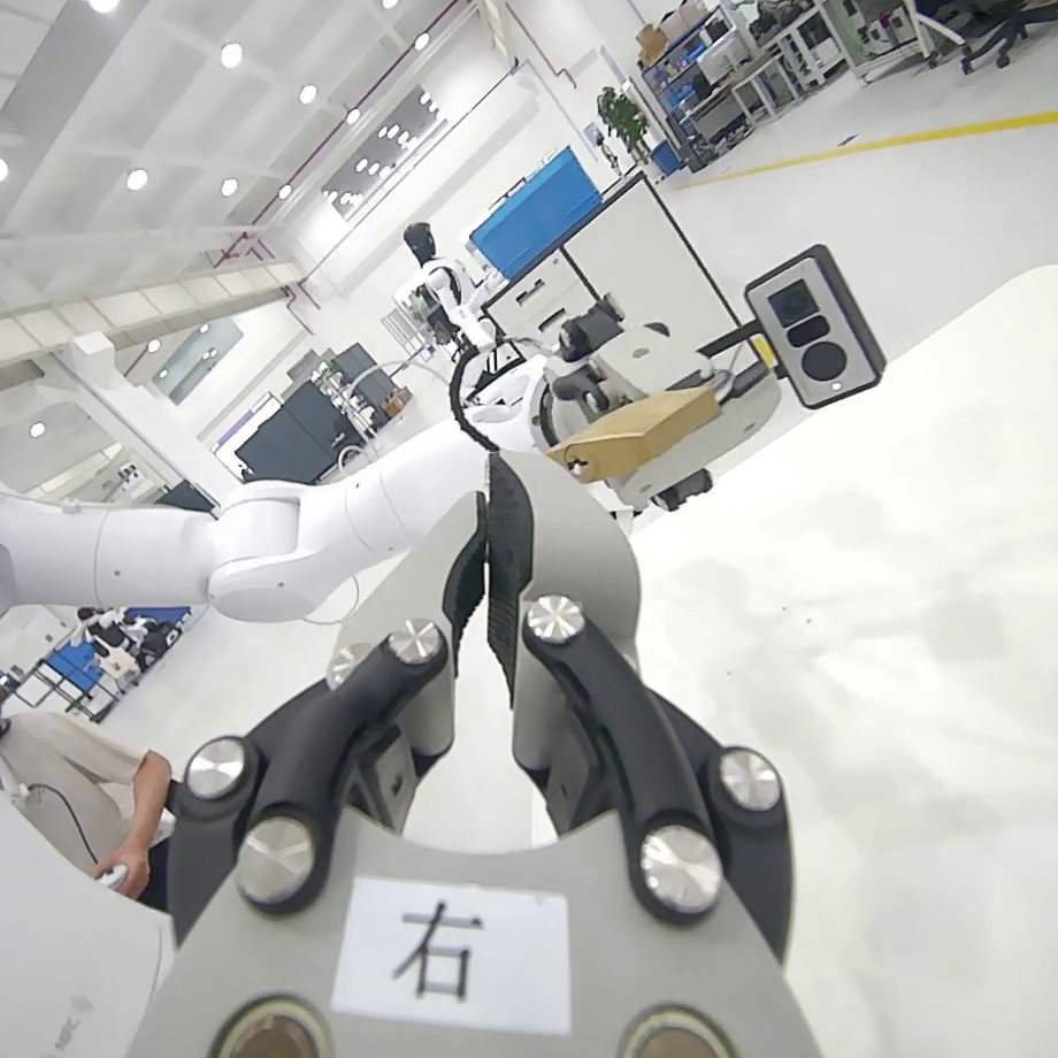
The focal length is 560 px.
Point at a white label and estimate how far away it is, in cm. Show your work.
Position in the image: (428, 952)
Edges: (342, 944), (569, 965)
Size in pixels = sqrt((569 - 342)^2 + (965 - 944)^2) = 228 px
Real size ≈ 2.1 cm
Distance from the camera = focal length * real size / size in pixels = 560 * 2.1 / 228 = 5.2 cm
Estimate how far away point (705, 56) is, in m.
4.665
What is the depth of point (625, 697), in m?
0.076
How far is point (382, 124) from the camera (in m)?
5.789
